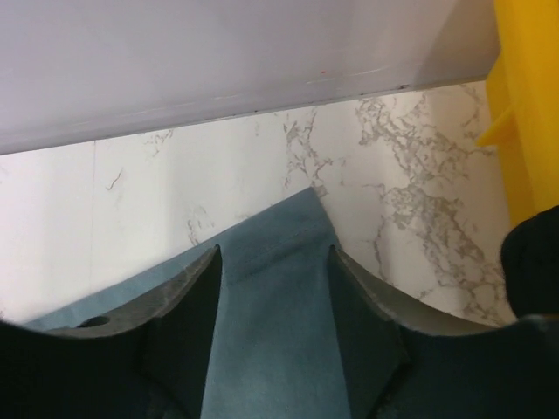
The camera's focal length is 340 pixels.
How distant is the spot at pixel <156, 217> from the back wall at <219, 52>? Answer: about 3.4 inches
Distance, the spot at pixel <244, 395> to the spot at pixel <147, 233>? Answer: about 3.6 inches
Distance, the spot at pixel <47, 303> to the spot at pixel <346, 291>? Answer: about 6.3 inches
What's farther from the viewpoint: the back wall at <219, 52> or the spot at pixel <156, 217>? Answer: the spot at pixel <156, 217>
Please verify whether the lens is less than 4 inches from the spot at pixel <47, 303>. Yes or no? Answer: no
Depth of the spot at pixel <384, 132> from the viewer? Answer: about 6.3 inches
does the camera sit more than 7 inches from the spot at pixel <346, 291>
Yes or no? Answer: no
